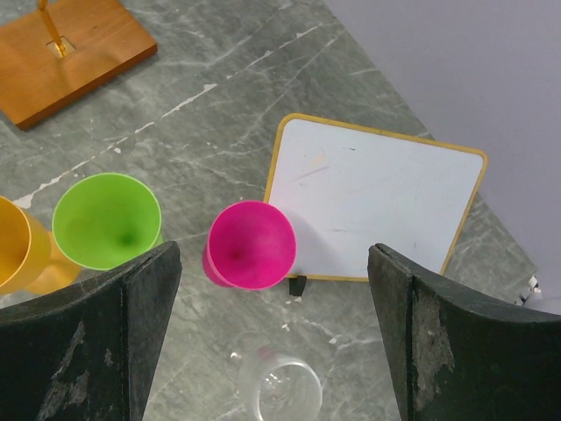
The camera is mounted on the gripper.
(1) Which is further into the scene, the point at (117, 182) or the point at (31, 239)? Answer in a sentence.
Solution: Out of the point at (117, 182) and the point at (31, 239), the one further from the camera is the point at (117, 182).
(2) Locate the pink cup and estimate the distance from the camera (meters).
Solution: (250, 245), 0.411m
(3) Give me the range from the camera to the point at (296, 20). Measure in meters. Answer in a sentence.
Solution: The estimated depth of the point at (296, 20) from the camera is 0.595m.
